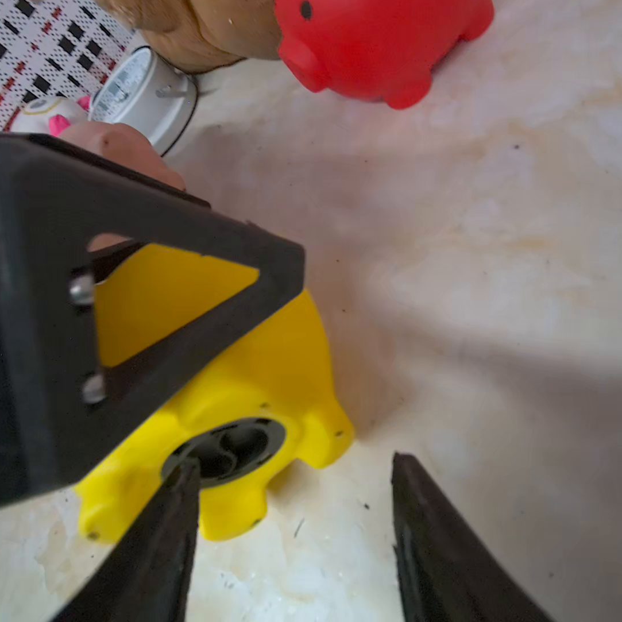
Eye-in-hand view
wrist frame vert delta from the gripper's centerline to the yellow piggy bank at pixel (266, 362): Up 0.5 cm
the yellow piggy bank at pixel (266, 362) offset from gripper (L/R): Left 0.8 cm
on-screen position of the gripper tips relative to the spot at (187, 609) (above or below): Above
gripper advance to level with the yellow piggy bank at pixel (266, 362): 4.0 cm
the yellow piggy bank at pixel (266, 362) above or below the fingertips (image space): Above
